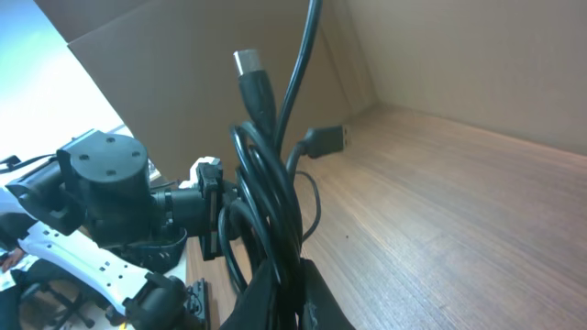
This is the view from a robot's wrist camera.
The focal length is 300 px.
The camera is separated from the point at x=436, y=87 by 31 inches.
The front-to-back separation from the point at x=417, y=222 back to the point at x=379, y=135 is 13 inches.
Straight-line distance, the point at x=404, y=305 to the point at x=379, y=135: 22 inches.
